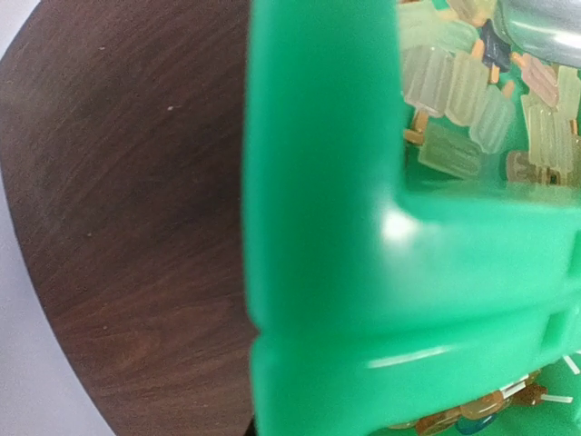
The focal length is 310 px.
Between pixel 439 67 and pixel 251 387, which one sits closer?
pixel 439 67

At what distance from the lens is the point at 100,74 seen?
20.1 centimetres

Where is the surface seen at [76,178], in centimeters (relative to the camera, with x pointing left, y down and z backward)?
(19.5, -4.3, -21.9)

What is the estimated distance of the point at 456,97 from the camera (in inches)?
3.68

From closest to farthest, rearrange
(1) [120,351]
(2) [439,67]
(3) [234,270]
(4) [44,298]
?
(2) [439,67] → (3) [234,270] → (1) [120,351] → (4) [44,298]

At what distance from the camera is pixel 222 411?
21.3cm

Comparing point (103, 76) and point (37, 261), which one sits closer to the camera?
point (103, 76)

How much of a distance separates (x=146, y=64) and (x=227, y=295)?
0.592 feet

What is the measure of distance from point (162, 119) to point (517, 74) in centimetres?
21.0

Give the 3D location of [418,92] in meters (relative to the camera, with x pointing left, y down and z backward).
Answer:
(-0.042, -0.047, -0.094)

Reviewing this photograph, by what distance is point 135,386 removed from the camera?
236mm

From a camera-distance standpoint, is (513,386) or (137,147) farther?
(137,147)

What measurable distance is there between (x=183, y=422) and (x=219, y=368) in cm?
8.9

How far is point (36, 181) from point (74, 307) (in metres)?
0.14

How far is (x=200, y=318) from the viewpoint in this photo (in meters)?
0.20

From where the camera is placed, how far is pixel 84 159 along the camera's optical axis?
214 mm

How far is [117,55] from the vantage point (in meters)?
0.20

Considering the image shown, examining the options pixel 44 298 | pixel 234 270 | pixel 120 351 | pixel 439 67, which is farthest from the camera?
pixel 44 298

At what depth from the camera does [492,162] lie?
0.10 m

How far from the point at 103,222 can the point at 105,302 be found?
0.232 feet

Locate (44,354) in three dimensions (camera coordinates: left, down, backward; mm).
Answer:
(303, 152, -256)

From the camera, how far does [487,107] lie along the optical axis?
3.70 inches

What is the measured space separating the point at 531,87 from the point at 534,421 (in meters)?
0.16
